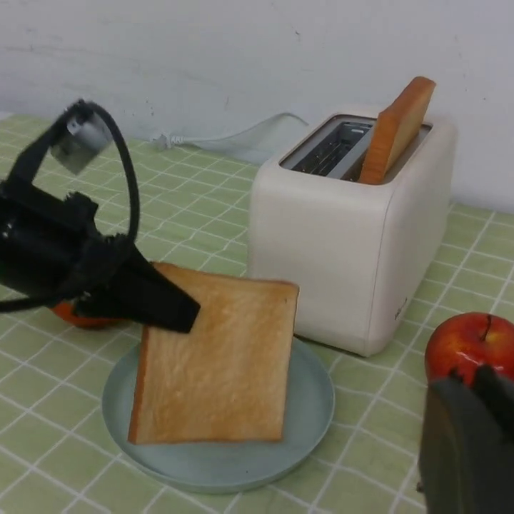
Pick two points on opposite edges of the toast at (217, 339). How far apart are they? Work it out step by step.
True size ≈ 11.7 cm
Edges: (204, 441), (226, 275)
Apparent size = √((226 − 204)² + (441 − 275)²) = 167 px
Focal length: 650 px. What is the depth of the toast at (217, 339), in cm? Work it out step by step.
Depth = focal length × true size ÷ apparent size = 650 × 11.7 ÷ 167 = 45.5 cm
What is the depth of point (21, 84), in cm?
124.1
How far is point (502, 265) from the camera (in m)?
0.706
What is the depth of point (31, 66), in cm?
120.2
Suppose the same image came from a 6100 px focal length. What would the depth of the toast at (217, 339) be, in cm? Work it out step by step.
Depth = focal length × true size ÷ apparent size = 6100 × 11.7 ÷ 167 = 427.4 cm
